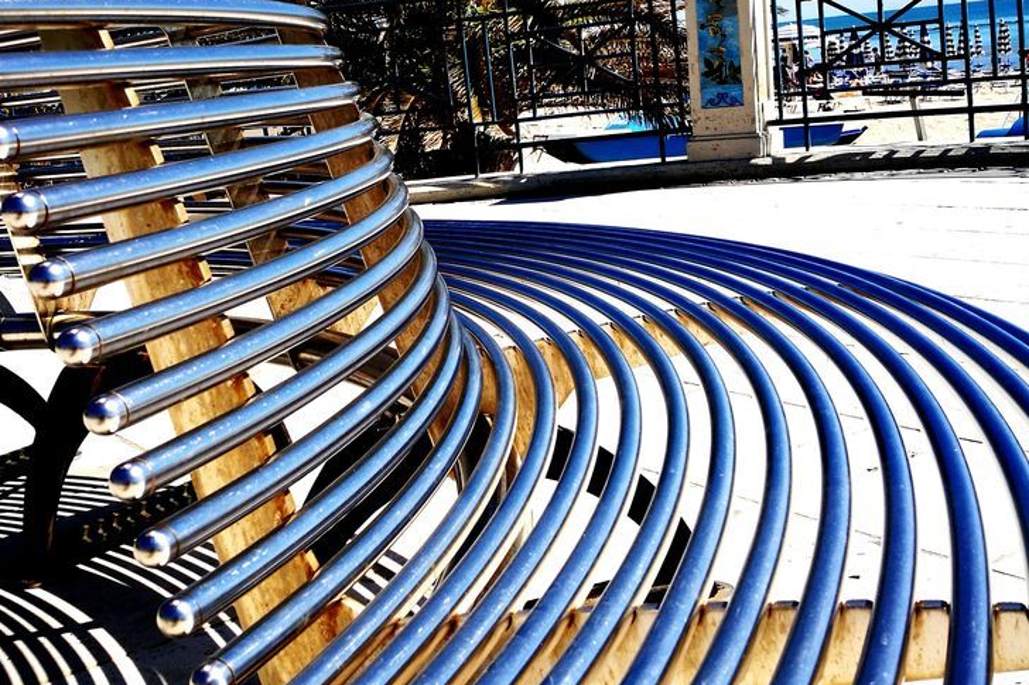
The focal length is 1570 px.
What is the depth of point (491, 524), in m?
1.21
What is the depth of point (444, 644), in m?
1.10
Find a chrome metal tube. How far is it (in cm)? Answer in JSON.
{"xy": [479, 552], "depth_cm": 117.6}
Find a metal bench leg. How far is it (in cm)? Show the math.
Pixel: (57, 466)
Endpoints: (44, 579), (92, 367)
Size in the image = sqrt((92 - 44)**2 + (579 - 367)**2) = 217 px
True size ~ 32.2 cm
Depth = focal length * true size / size in the image = 1570 * 32.2 / 217 = 233.0 cm
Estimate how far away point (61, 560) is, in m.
2.39
